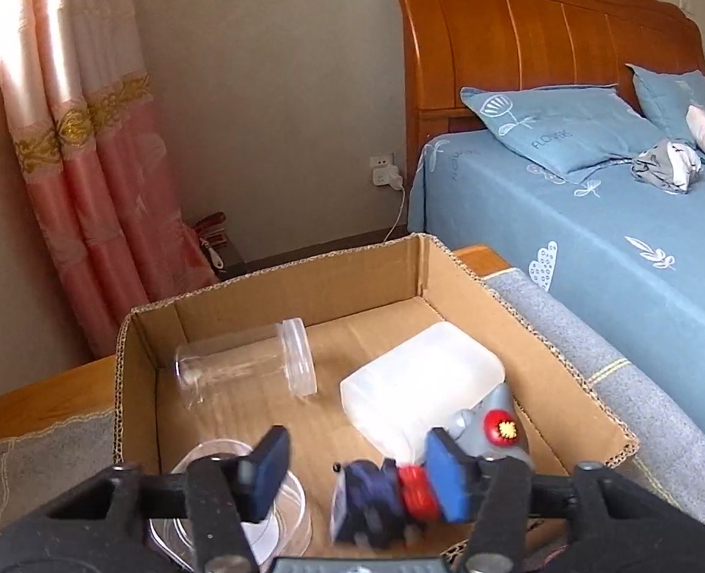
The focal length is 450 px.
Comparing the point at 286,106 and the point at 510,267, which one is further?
the point at 286,106

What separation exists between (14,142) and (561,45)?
4.690ft

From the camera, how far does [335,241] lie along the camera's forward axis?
138.6 centimetres

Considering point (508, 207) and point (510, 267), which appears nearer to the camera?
point (510, 267)

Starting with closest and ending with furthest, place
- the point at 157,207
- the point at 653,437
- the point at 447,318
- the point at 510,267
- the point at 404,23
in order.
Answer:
the point at 653,437 < the point at 447,318 < the point at 510,267 < the point at 157,207 < the point at 404,23

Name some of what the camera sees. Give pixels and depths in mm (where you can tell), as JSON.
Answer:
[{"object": "pink curtain", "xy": [88, 138], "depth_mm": 457}, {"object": "clear jar", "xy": [243, 362]}, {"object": "grey shark toy", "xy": [489, 431], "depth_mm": 178}, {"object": "clear cup", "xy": [292, 519]}, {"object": "open cardboard box", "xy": [560, 371], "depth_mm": 217}, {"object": "white container", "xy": [423, 383], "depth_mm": 236}]

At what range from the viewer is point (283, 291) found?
0.326 metres

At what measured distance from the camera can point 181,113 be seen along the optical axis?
3.379ft

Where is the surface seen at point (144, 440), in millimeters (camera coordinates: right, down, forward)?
(-123, 88, 230)

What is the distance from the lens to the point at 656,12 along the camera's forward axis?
3.970 ft

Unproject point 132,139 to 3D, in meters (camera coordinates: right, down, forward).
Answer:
(-0.386, -0.267, 0.688)

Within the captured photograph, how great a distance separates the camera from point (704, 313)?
497 mm

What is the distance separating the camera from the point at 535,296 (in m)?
0.381

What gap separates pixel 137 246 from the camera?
24.12 inches

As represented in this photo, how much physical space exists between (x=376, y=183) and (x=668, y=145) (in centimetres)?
84.6

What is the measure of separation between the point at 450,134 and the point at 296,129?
41.5 centimetres

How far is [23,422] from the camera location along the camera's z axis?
0.943ft

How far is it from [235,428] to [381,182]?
114.5 centimetres
